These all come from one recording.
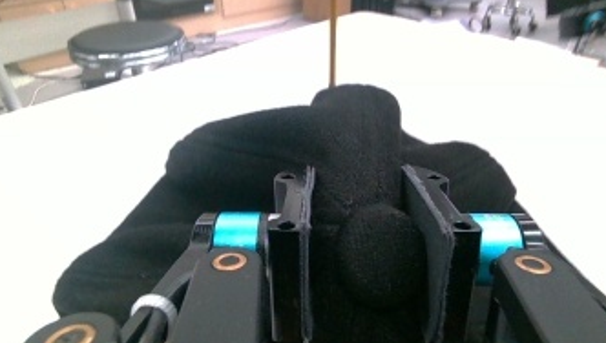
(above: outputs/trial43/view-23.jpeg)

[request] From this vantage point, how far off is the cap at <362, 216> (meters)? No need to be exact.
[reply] 0.1
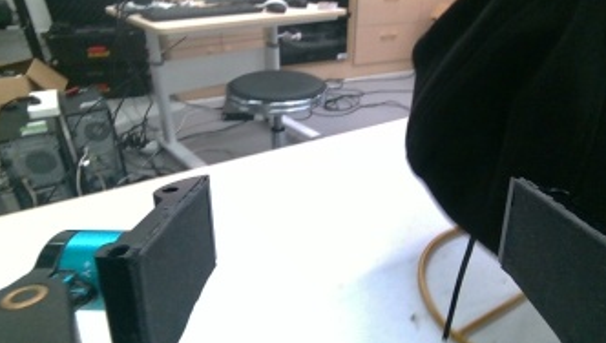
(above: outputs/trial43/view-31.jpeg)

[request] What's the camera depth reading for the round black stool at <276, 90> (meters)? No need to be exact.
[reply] 1.2
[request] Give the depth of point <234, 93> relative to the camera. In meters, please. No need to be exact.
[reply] 1.2
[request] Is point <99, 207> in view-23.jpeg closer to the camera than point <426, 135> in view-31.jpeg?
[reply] no
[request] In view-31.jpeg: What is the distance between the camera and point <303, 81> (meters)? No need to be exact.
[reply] 1.3
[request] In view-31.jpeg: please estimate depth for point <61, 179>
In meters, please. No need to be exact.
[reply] 1.3
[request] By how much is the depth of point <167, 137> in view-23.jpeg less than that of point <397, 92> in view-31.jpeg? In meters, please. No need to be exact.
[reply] 2.4
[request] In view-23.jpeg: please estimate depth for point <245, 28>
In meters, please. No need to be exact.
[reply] 3.0
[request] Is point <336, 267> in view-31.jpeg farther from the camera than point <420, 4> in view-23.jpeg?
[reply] no
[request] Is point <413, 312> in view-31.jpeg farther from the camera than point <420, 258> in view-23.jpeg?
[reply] yes
